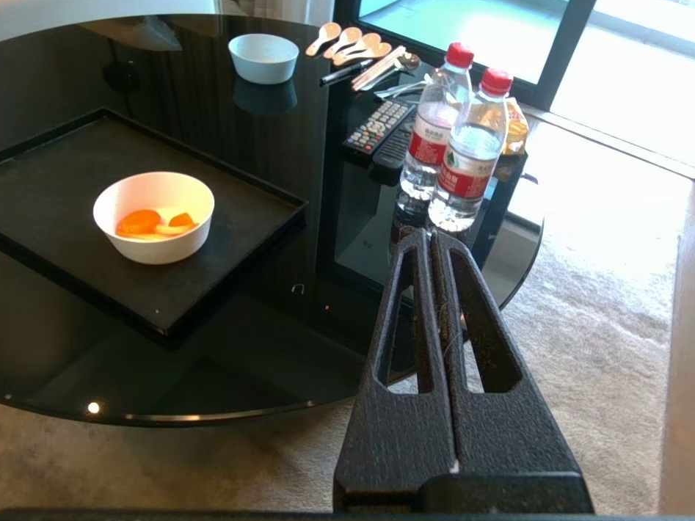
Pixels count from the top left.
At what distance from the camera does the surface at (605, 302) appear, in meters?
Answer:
1.160
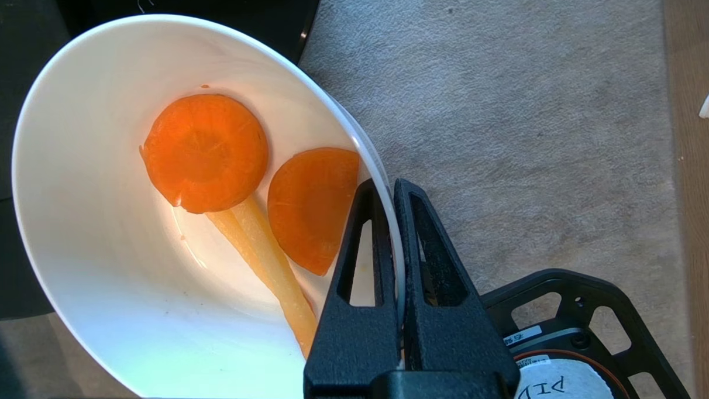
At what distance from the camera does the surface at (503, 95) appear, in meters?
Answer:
0.707
